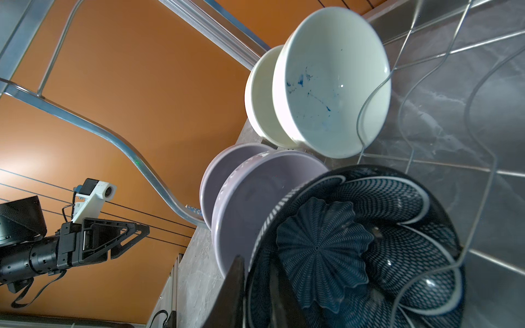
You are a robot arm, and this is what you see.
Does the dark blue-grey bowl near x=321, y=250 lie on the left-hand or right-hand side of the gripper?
right
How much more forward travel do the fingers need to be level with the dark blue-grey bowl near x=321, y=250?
~25 mm
